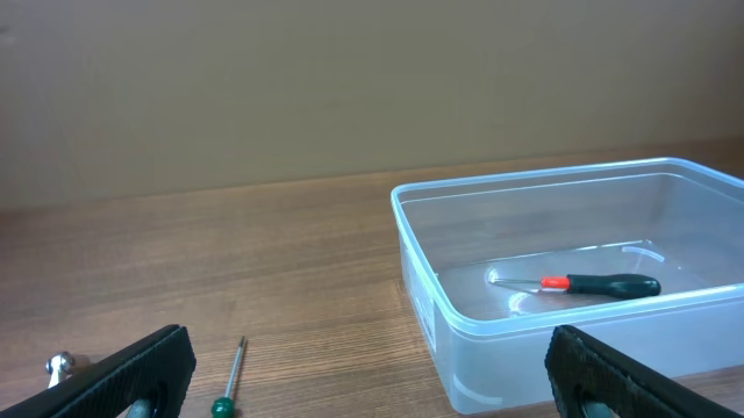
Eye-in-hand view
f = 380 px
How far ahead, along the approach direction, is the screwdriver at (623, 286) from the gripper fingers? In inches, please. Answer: Around 8.0 in to go.
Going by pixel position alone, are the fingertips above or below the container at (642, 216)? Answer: In the picture, the fingertips are below the container at (642, 216).
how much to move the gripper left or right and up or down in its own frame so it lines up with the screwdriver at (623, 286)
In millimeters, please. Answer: Go 227 mm right and 139 mm down.
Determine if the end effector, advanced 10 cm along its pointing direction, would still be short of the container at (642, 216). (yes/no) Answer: yes
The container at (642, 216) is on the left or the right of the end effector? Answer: Easy: right.
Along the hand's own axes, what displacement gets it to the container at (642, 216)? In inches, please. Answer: Go 11.2 in right, 4.2 in down and 11.1 in forward.
